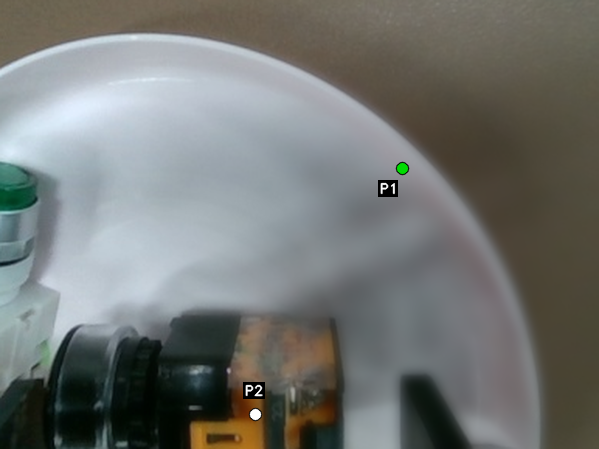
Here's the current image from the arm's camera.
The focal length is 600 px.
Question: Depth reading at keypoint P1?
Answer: The camera is 14.1 centimeters from keypoint P1.

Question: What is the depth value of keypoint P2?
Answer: It's about 13.5 centimeters away.

